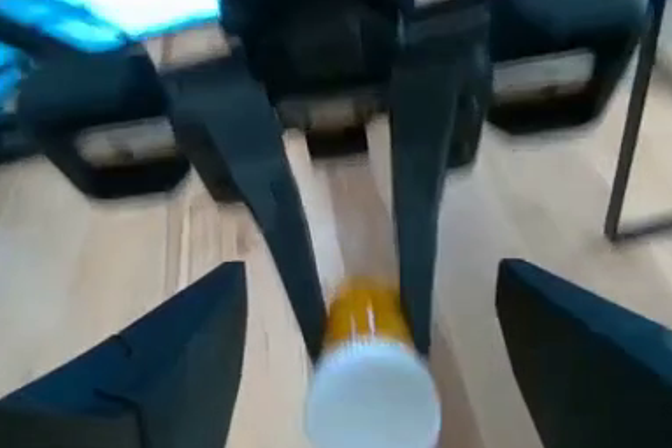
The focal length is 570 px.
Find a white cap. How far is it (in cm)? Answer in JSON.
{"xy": [372, 415], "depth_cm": 10.5}
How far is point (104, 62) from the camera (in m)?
0.160
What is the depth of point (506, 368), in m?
0.320
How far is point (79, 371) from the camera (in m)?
0.064
